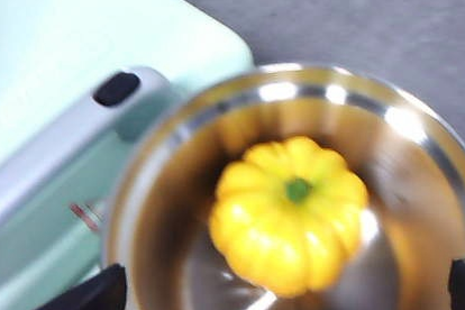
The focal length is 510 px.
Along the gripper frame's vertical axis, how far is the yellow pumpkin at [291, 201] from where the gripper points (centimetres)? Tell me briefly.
You'd move 3 cm down.
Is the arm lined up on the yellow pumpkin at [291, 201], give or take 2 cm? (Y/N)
N.
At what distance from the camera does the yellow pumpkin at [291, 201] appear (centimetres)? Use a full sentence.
Relative to the camera, the yellow pumpkin at [291, 201] sits at a depth of 24 cm.
